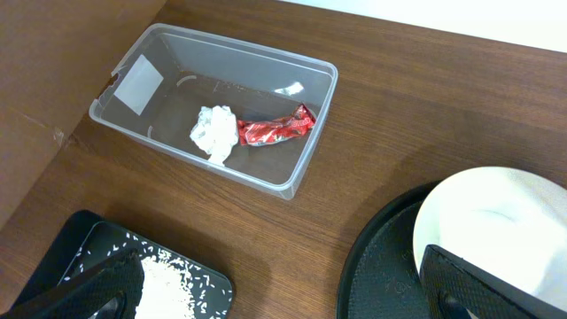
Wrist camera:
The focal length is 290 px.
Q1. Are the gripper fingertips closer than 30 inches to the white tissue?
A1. yep

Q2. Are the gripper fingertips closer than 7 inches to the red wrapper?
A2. nope

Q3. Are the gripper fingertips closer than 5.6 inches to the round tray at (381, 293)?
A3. nope

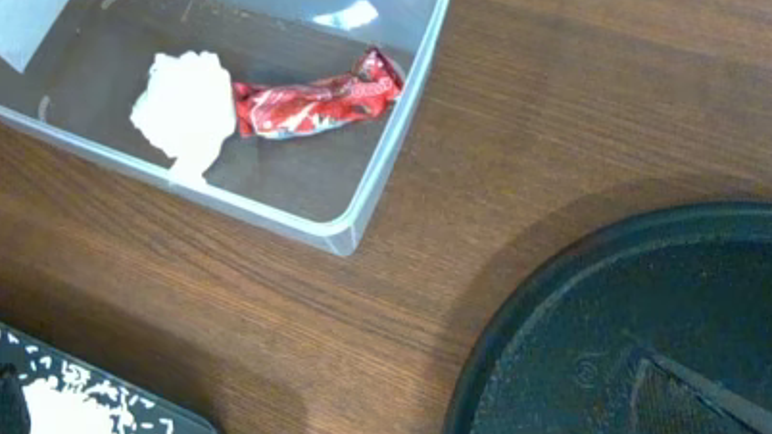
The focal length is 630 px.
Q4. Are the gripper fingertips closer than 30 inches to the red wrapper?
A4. yep

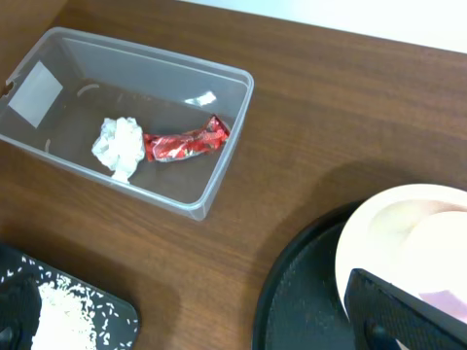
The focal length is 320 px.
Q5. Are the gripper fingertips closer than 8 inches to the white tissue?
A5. nope

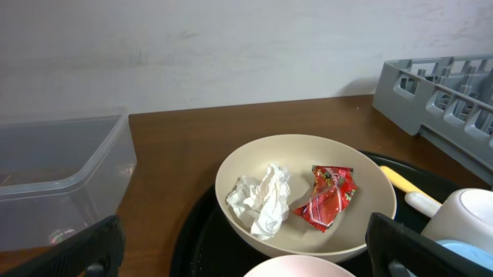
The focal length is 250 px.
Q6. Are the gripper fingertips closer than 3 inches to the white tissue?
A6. nope

